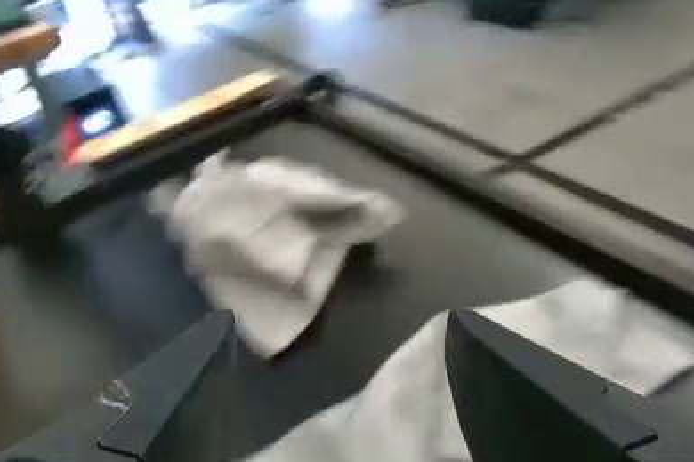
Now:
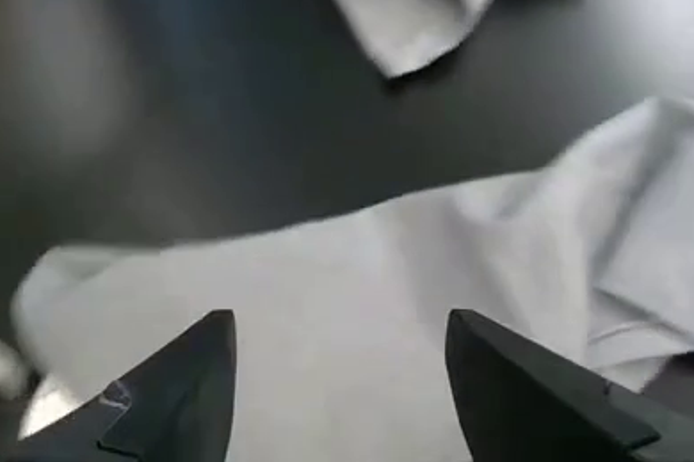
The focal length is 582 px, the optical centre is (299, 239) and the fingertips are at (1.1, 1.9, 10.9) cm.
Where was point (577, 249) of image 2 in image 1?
[406, 430]
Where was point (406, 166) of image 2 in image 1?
[289, 410]
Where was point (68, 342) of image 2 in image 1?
out of view
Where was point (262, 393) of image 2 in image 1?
out of view
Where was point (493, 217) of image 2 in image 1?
[343, 423]
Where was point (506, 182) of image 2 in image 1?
[354, 399]
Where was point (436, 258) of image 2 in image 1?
out of view
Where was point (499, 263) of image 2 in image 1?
[351, 455]
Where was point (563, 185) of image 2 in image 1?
[382, 388]
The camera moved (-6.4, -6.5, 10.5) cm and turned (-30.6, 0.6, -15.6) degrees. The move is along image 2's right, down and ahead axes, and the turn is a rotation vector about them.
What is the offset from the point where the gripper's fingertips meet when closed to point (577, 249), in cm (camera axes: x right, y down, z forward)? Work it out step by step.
In image 1: (406, 430)
Lens distortion: small
With the camera's turn undone = (406, 430) rotated by (30.6, -0.6, 15.6) degrees = (385, 135)
Disparity in x = 385 − 577 = -192 px
Pixels from centre = 385 − 299 = 86 px
Depth = (focal length × move right − pixels from centre × move ahead) ÷ disparity = (582 × (-6.4) − 86 × 10.5) ÷ (-192) = (-3724.8 − 903) ÷ (-192) = -4627.8 ÷ (-192) = 24.1 cm
Right of the camera = (x − centre x) × depth ÷ focal length = (577 − 299) × 24.1 ÷ 582 = 11.5 cm
Down from the camera = (y − centre y) × depth ÷ focal length = (249 − 239) × 24.1 ÷ 582 = 0.4 cm
Offset = (right, down, depth) − fingertips = (11.5, 0.4, 24.1) − (1.1, 1.9, 10.9) = (10.4, -1.5, 13.2) cm
Between the fingers? no
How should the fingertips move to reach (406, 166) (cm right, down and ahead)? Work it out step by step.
In image 1: (289, 410)
Lens distortion: small
With the camera's turn undone = (289, 410) rotated by (30.6, -0.6, 15.6) degrees = (281, 85)
Disparity in x = 281 − 406 = -125 px
Pixels from centre = 281 − 299 = -18 px
Depth = (focal length × move right − pixels from centre × move ahead) ÷ disparity = (582 × (-6.4) − (-18) × 10.5) ÷ (-125) = (-3724.8 − (-189)) ÷ (-125) = -3535.8 ÷ (-125) = 28.3 cm
Right of the camera = (x − centre x) × depth ÷ focal length = (406 − 299) × 28.3 ÷ 582 = 5.2 cm
Down from the camera = (y − centre y) × depth ÷ focal length = (166 − 239) × 28.3 ÷ 582 = -3.5 cm
Offset = (right, down, depth) − fingertips = (5.2, -3.5, 28.3) − (1.1, 1.9, 10.9) = (4.1, -5.4, 17.4) cm
Between the fingers? no
